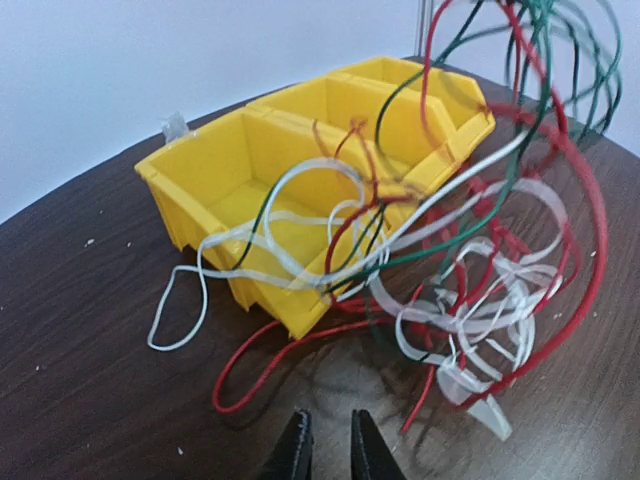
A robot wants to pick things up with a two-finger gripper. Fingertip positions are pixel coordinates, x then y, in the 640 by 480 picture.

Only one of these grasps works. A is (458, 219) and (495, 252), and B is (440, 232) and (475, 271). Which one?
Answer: A

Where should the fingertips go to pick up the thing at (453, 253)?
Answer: [[453, 235], [475, 255]]

